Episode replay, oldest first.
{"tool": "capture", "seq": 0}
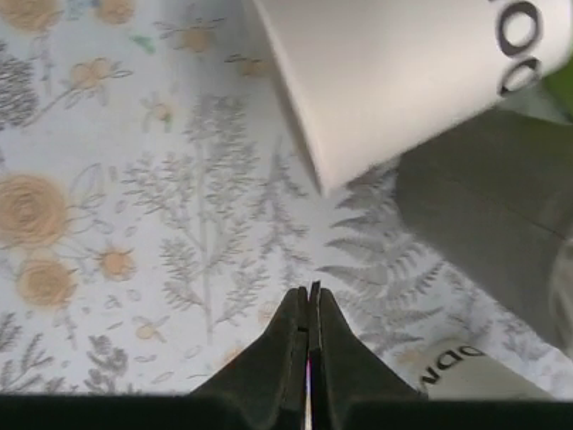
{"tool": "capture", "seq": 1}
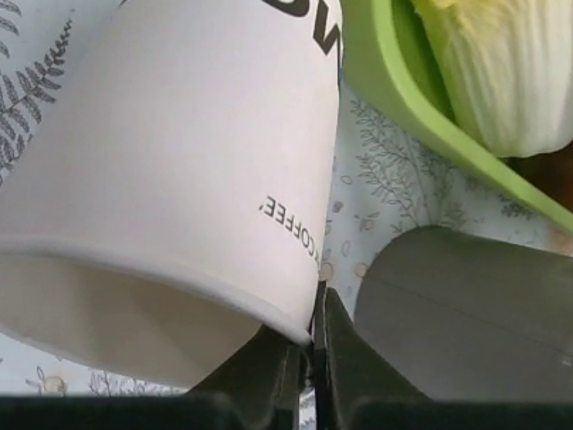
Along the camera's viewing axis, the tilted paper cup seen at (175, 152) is 0.10 m out.
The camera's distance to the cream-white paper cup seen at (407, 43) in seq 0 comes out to 0.19 m.
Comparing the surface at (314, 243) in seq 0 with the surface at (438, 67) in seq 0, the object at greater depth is the surface at (314, 243) in seq 0.
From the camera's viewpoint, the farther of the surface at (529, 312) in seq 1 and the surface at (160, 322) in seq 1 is the surface at (529, 312) in seq 1.
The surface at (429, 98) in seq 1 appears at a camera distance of 0.32 m.
